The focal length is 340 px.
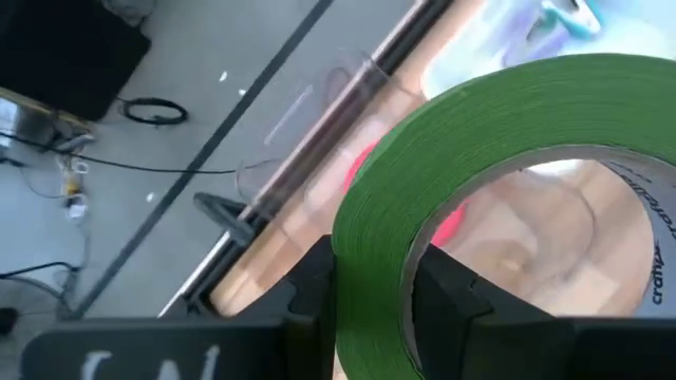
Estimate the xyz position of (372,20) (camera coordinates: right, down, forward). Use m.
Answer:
(0.137, -0.751, 1.479)

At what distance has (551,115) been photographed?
7.5 centimetres

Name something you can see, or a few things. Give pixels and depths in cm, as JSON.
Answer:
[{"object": "green tape roll", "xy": [496, 157], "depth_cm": 7.8}]

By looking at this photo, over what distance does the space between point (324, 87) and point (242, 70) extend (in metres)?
1.483

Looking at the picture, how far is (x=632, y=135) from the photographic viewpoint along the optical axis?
7.5 centimetres

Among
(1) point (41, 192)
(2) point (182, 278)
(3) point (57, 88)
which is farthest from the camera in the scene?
(1) point (41, 192)

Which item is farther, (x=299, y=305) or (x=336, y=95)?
(x=336, y=95)

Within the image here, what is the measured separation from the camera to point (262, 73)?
1641 millimetres

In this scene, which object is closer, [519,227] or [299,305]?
[299,305]

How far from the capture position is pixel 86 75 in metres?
1.866

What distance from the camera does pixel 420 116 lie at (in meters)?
0.078

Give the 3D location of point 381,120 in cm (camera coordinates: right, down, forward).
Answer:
(4.7, -8.2, 38.9)

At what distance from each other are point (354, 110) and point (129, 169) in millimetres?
1872

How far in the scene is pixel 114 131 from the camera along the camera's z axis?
6.500 ft

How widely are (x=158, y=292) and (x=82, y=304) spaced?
0.533 m

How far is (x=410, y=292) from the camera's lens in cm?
8.8

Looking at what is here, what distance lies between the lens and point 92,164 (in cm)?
199.6

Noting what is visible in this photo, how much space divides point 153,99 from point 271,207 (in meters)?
1.496
